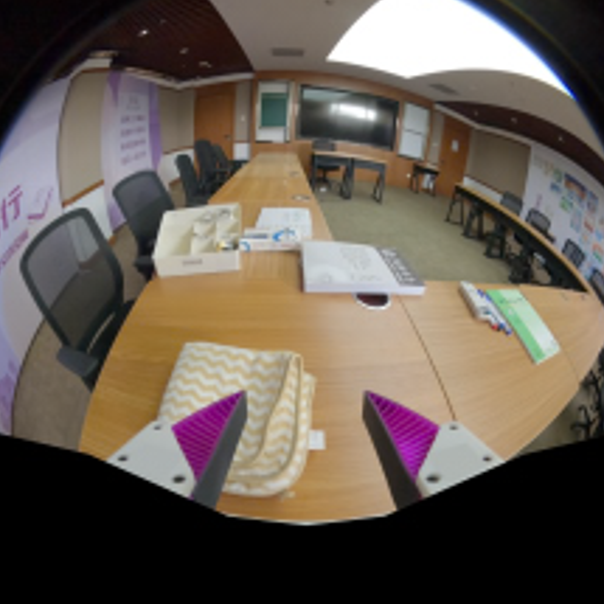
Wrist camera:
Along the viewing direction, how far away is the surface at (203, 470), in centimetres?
About 6.9 centimetres.
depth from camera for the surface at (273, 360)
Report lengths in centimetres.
30.0 centimetres.
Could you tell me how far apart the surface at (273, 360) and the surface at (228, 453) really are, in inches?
Around 7.9 inches.
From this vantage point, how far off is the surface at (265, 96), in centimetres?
Approximately 381.6 centimetres.
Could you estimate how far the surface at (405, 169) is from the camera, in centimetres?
About 516.0 centimetres from the camera.
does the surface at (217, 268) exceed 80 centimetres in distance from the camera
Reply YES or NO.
NO
